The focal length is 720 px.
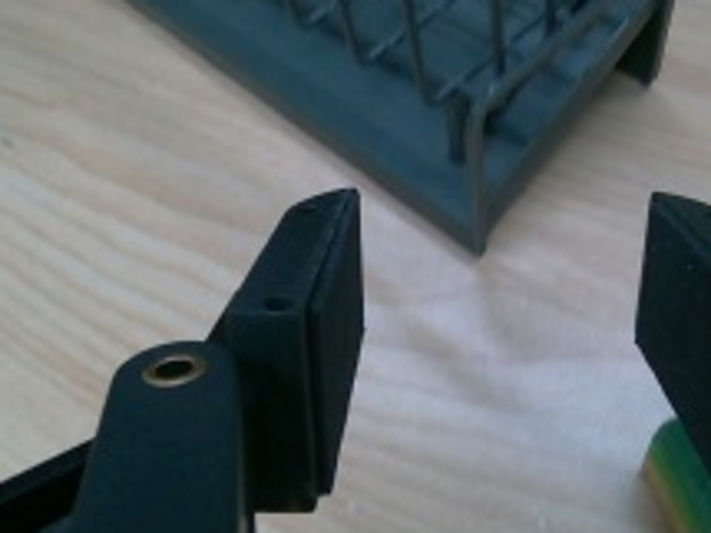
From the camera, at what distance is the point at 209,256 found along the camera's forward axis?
0.770 ft

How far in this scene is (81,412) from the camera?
21.5 cm

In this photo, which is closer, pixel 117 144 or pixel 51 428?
pixel 51 428

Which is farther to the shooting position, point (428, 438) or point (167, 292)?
point (167, 292)

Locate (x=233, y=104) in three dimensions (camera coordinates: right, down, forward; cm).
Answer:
(-4.5, -6.0, 27.1)

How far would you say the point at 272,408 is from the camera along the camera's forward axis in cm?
7.9

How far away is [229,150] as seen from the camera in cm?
25.9

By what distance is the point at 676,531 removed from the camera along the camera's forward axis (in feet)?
0.518

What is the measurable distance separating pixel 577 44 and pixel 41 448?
0.191 m

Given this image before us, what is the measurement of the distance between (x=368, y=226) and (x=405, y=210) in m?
0.013

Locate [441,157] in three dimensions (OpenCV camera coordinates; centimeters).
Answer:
(2.6, -3.3, 21.5)

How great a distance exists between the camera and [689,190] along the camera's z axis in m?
0.210

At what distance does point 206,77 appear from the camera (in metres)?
0.283

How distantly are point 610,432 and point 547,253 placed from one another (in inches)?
2.20

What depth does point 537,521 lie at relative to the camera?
0.561 ft

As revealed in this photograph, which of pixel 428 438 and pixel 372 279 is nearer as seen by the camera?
pixel 428 438

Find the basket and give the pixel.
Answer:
(408,11)

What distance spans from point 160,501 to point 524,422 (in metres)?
0.142
